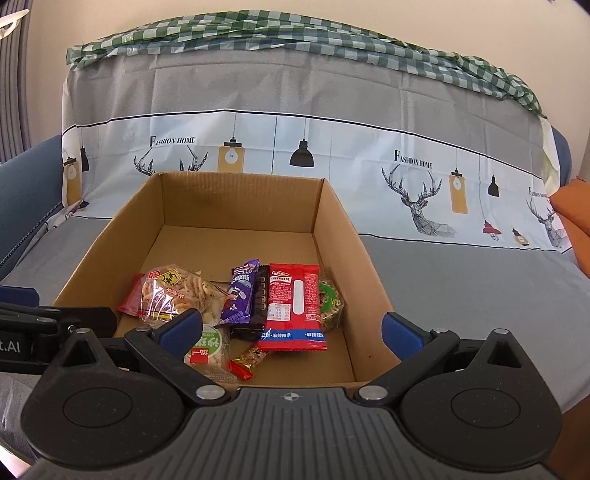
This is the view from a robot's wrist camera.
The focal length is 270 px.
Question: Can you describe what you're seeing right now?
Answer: I see an open cardboard box holding several packaged snacks, in front of a grey cover printed with deer and lamps, with my black and blue gripper at the bottom of the view.

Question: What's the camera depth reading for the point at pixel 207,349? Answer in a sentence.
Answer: The image puts the point at pixel 207,349 at a depth of 0.241 m.

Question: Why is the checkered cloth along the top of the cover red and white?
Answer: It's actually green and white.

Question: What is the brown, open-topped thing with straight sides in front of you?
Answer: It is a cardboard box.

